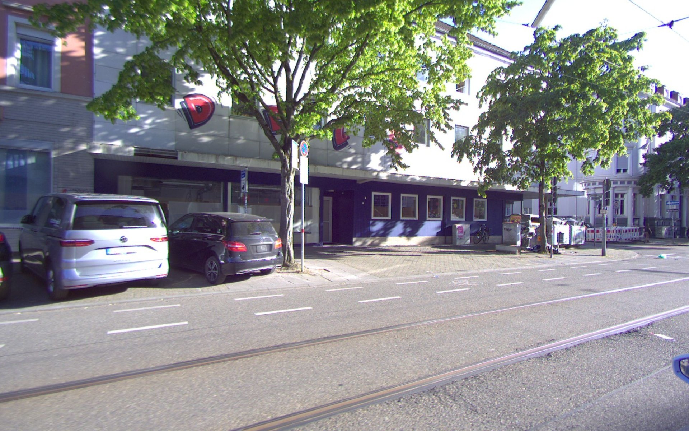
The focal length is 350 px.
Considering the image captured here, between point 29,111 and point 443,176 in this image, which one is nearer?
point 29,111

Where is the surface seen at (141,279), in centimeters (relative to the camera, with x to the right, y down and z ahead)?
(-443, 127, 762)

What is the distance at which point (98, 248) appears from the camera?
20.9 ft

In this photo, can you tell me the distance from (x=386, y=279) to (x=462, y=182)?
42.6 feet

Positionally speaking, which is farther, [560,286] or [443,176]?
[443,176]

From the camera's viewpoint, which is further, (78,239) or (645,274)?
(645,274)

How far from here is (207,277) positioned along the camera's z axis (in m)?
7.94

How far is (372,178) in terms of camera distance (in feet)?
57.6

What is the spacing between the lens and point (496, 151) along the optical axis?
15169mm

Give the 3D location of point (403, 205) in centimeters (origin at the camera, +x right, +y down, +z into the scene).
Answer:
(322, -71, 2031)

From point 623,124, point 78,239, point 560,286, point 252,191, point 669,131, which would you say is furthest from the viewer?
point 669,131

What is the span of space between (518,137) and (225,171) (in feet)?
38.5

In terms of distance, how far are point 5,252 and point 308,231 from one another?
1074 centimetres

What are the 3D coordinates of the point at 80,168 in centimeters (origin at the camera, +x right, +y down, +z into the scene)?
(-879, -157, 1165)

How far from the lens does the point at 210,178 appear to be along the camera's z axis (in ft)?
53.7

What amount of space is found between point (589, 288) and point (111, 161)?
1436 centimetres

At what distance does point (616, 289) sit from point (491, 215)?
15069 millimetres

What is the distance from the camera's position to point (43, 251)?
6.73m

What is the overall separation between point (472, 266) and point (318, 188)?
759cm

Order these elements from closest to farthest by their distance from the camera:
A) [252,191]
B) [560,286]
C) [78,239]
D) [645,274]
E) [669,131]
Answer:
[78,239] < [560,286] < [645,274] < [252,191] < [669,131]

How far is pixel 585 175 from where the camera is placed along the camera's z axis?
112 ft

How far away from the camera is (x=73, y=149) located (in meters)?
11.5

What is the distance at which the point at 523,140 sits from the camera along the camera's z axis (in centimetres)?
1426
